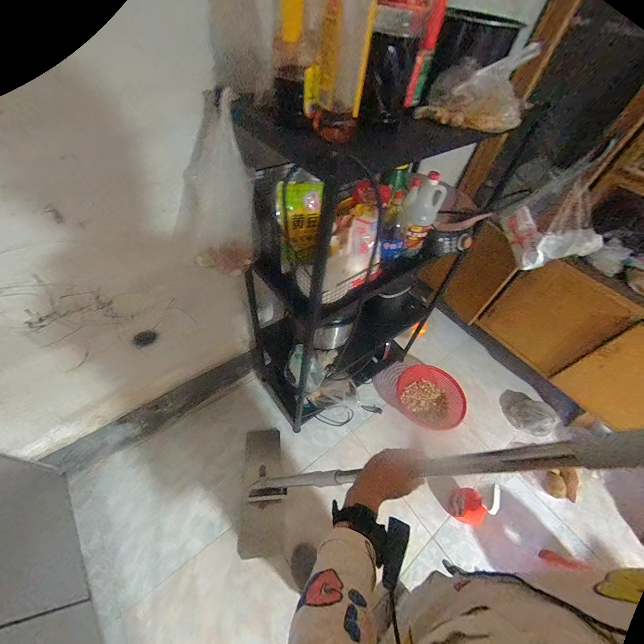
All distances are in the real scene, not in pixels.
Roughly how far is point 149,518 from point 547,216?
6.065ft

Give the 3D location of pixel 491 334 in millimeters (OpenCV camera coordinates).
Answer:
(944, 72, 1549)

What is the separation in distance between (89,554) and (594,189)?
2092 mm

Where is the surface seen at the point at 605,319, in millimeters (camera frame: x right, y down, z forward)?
(1131, -8, 1108)

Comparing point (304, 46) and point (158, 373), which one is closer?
point (304, 46)

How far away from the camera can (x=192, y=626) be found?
0.87 metres

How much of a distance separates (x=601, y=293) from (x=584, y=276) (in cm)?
8.7

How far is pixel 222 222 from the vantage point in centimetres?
58.8

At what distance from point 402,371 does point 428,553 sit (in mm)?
757

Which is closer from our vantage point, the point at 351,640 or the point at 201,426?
the point at 351,640

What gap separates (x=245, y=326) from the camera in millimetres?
1065

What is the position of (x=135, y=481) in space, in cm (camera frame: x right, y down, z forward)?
(-74.6, 63.9, 111.2)

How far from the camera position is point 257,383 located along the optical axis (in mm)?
1358

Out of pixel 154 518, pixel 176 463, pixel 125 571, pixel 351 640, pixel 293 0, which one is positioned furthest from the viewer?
pixel 176 463

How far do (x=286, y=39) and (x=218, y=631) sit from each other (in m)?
1.47

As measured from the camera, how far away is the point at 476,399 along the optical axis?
146.9cm

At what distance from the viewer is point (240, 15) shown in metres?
0.46

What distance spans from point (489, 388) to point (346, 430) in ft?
2.79

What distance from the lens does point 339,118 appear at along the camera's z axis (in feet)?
1.31

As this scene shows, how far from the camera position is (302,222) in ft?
1.97

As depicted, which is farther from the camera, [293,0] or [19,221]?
[19,221]

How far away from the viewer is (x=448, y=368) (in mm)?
1616

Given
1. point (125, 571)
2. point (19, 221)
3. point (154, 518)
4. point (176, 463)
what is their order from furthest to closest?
1. point (176, 463)
2. point (154, 518)
3. point (125, 571)
4. point (19, 221)
